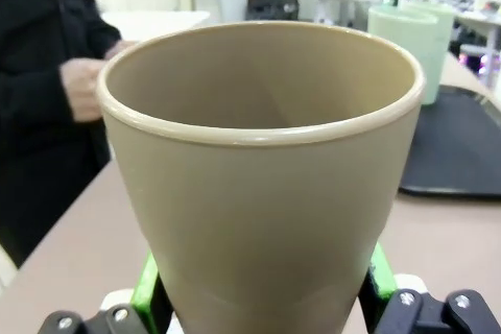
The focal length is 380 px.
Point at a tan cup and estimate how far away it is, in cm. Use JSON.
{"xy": [270, 163], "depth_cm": 6.0}
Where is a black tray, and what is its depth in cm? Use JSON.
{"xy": [468, 152], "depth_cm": 43.2}
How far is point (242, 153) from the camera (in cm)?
6.0
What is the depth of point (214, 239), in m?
0.072
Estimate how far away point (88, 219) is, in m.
0.335
